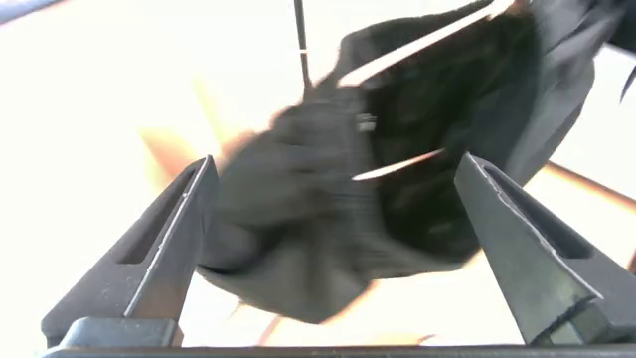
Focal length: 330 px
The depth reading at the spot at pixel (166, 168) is 88.7 cm.
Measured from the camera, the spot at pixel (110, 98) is 68.4 cm away.
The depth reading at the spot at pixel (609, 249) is 123.7 cm.
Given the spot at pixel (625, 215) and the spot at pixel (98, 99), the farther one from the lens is the spot at pixel (625, 215).
